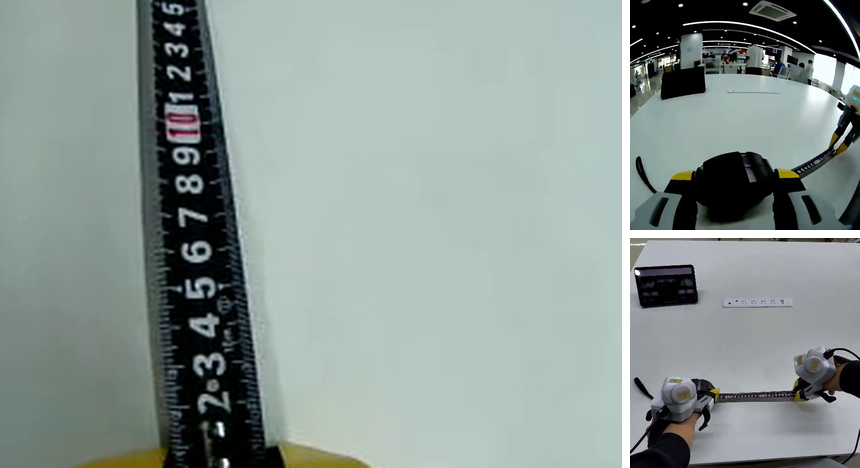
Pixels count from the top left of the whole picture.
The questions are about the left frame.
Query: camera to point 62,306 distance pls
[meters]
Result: 0.132
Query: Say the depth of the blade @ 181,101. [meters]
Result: 0.144
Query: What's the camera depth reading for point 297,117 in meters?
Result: 0.163
